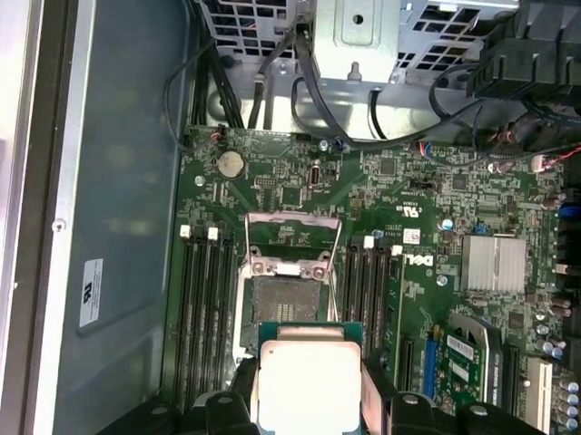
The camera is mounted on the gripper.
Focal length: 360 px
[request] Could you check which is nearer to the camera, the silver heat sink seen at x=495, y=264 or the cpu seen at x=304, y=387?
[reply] The cpu.
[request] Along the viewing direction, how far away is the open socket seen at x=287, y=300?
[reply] Around 27.7 centimetres.
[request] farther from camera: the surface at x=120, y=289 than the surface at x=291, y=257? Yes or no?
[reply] No.
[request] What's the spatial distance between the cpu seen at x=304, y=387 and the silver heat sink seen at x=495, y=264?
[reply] Around 19.6 centimetres.
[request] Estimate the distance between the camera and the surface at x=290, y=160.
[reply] Around 28.5 centimetres.
